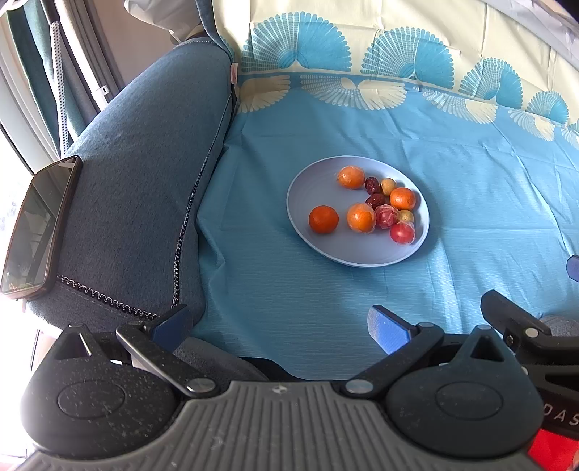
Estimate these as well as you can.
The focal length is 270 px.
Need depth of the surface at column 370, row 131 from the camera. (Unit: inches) 18.7in
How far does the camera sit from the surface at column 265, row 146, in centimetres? 46.2cm
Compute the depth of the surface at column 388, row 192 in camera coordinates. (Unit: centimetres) 36.3cm
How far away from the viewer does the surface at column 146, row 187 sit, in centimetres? 25.9cm
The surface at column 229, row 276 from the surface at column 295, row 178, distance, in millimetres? 165mm
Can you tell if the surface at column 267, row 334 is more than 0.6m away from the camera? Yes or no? No
